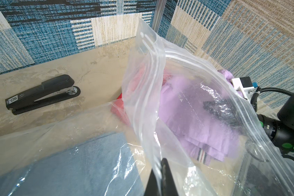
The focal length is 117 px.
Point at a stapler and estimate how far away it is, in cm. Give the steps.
Pixel: (43, 93)
Edges: (39, 85), (45, 106)
Size in the image = sqrt((45 - 39)^2 + (106 - 85)^2) = 22 px
Real size ≈ 6.1 cm
Distance = focal length * real size / size in the image = 117 * 6.1 / 22 = 32.4 cm
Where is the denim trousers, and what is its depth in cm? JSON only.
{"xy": [81, 167], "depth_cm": 25.5}
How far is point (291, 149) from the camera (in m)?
0.238
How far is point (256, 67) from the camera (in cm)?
46.4
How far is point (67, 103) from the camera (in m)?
0.356
